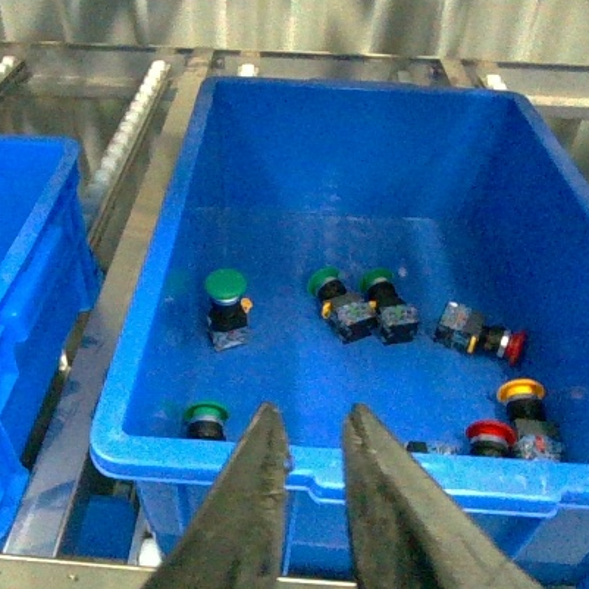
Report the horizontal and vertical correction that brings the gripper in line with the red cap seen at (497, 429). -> Adjust 18.3 cm to the right and 25.4 cm down.
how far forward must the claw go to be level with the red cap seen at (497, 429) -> 26.7 cm in the pointing direction.
